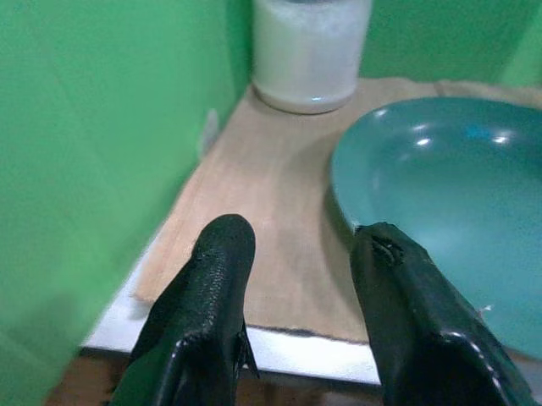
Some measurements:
<question>Along the viewing direction, how far away is point <291, 44>?</question>
<answer>~31.0 cm</answer>
<question>distance from camera to point <357, 238>?</question>
<answer>~9.5 cm</answer>
<question>Estimate depth: point <278, 125>.</question>
<answer>~33.4 cm</answer>
<question>How far off is point <337, 134> from whoever took this picture?</question>
<answer>~32.6 cm</answer>
<question>Give me the direct distance from point <278, 125> to point <352, 211>.</question>
<answer>~15.1 cm</answer>
